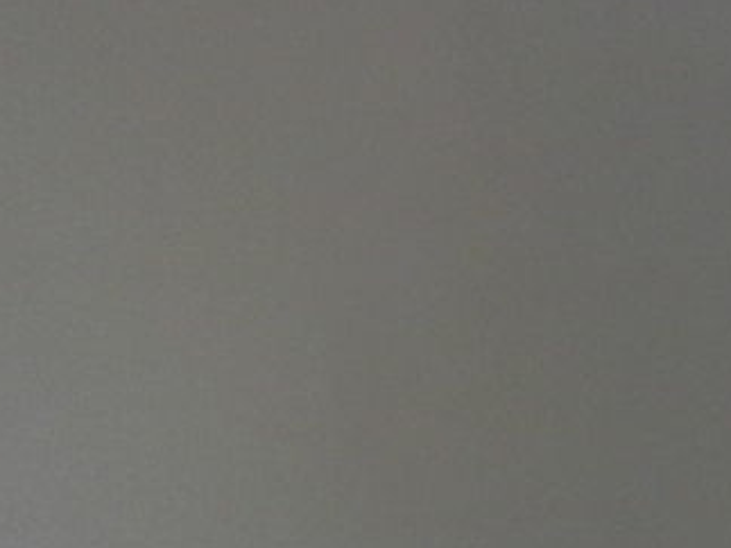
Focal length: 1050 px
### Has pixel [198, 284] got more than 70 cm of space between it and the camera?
No

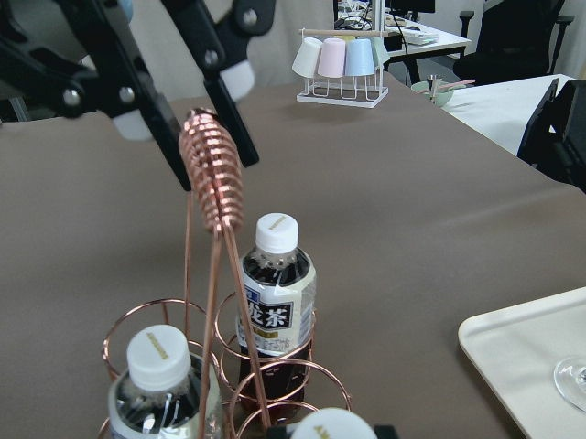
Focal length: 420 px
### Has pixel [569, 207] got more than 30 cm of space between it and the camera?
Yes

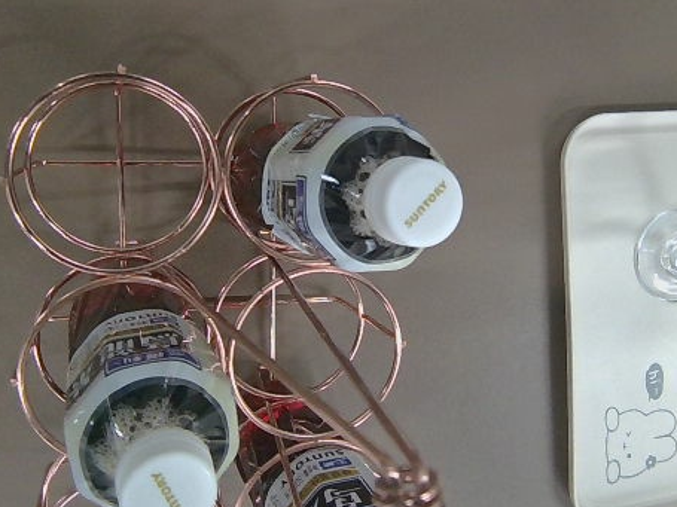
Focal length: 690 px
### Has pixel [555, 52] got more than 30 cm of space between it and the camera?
Yes

